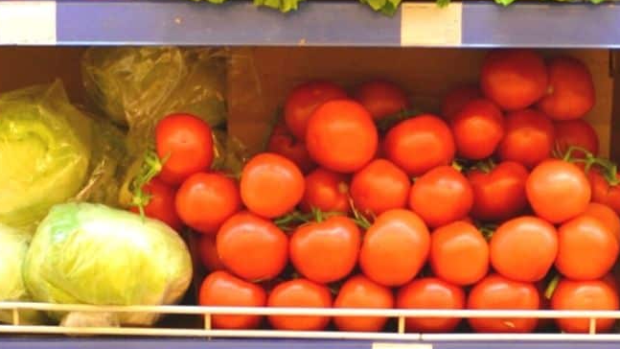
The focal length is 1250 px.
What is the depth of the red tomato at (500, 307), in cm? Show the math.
Edge pixels: (467, 303), (542, 304)
Physical size ≈ 12.7 cm
Apparent size = √((542 − 467)² + (304 − 303)²) = 75 px
Distance = focal length × physical size ÷ apparent size = 1250 × 12.7 ÷ 75 = 211.7 cm
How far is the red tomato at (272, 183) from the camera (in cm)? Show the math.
Edge pixels: (272, 152), (272, 221)
Physical size ≈ 11.7 cm
Apparent size = 221 − 152 = 69 px
Distance = focal length × physical size ÷ apparent size = 1250 × 11.7 ÷ 69 = 212.0 cm
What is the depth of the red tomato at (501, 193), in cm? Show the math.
Edge pixels: (498, 162), (498, 224)
Physical size ≈ 11.0 cm
Apparent size = 224 − 162 = 62 px
Distance = focal length × physical size ÷ apparent size = 1250 × 11.0 ÷ 62 = 221.8 cm
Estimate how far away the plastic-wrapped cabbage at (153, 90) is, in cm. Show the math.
Edge pixels: (82, 83), (226, 83)
Physical size ≈ 27.7 cm
Apparent size = 226 − 82 = 144 px
Distance = focal length × physical size ÷ apparent size = 1250 × 27.7 ÷ 144 = 240.5 cm
